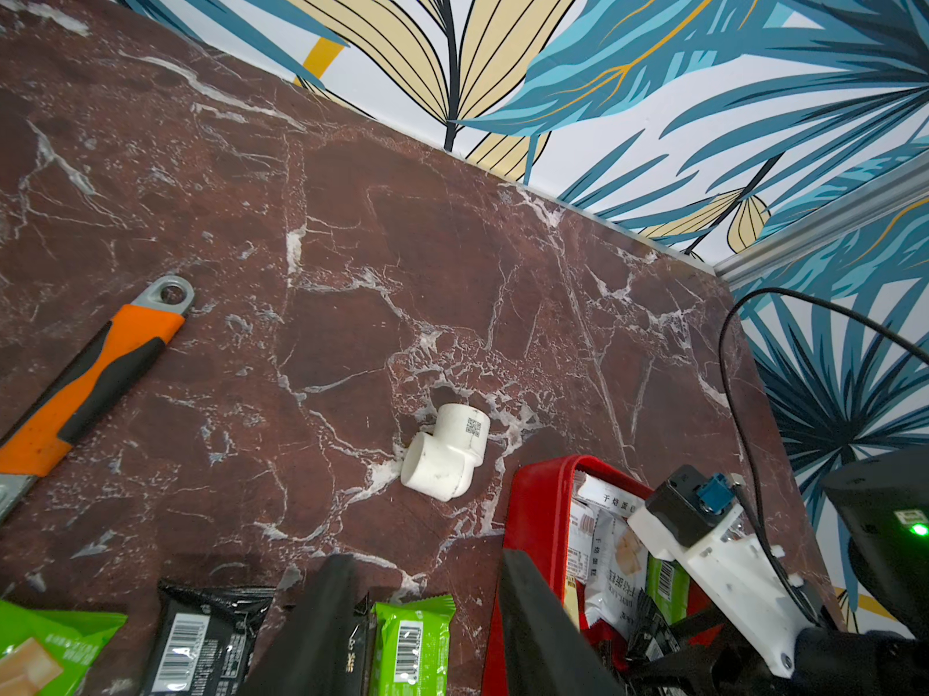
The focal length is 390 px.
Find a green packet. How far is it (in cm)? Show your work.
Pixel: (412, 627)
Edge pixels: (375, 643), (448, 647)
Size in pixels = √((448 - 375)² + (647 - 643)²) = 73 px
Actual size ≈ 4.3 cm
Depth = focal length × actual size / size in pixels = 390 × 4.3 / 73 = 23.0 cm
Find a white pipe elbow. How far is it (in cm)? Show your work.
Pixel: (443, 457)
Edge pixels: (414, 436), (480, 464)
Size in pixels = √((480 - 414)² + (464 - 436)²) = 72 px
Actual size ≈ 4.7 cm
Depth = focal length × actual size / size in pixels = 390 × 4.7 / 72 = 25.5 cm
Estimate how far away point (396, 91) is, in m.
0.382
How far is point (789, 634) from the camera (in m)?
0.204
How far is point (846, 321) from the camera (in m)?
0.527
